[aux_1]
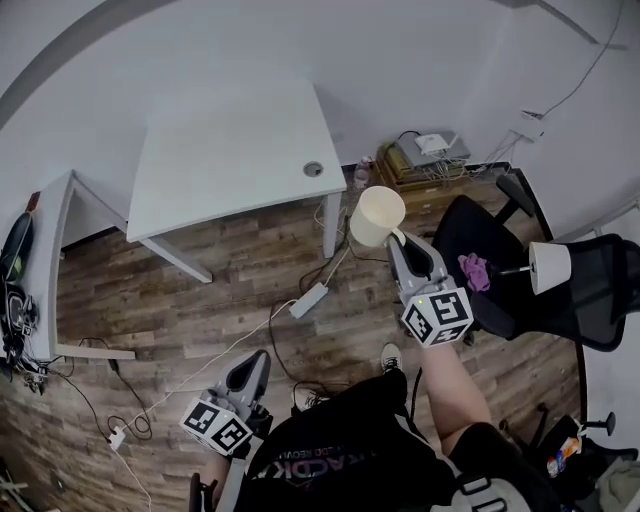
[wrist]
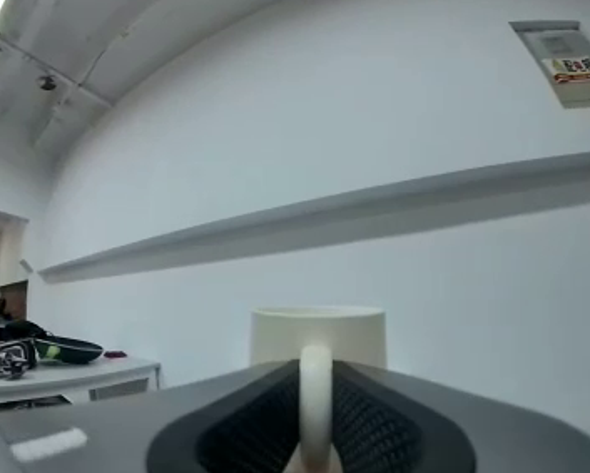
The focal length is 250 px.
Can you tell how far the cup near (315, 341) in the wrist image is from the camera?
Depth: 11.2 centimetres.
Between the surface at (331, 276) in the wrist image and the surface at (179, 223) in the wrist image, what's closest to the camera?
the surface at (331, 276) in the wrist image
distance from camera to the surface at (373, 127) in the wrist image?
I'd say 90.5 centimetres.
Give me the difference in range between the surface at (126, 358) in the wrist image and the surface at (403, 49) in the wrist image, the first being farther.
Around 45.7 centimetres, I think.
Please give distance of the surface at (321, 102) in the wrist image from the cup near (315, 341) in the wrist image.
113.7 centimetres
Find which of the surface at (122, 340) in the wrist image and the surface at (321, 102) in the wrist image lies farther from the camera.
The surface at (122, 340) in the wrist image is the more distant one.
